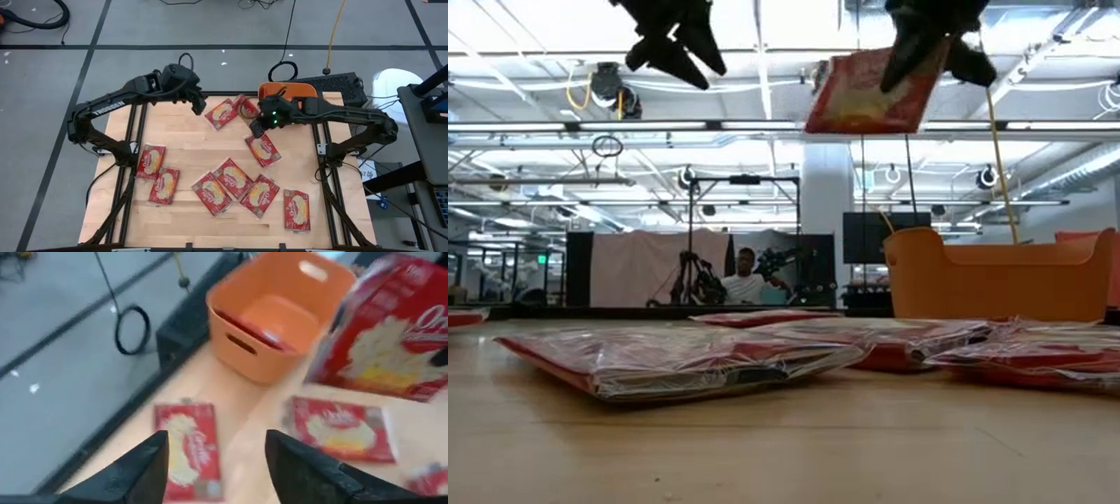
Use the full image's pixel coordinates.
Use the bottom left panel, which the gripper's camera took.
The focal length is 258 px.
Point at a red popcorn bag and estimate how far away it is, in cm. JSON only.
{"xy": [187, 450], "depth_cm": 40.1}
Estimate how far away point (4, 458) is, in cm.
122.9
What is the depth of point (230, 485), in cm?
39.2
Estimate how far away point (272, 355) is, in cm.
39.5
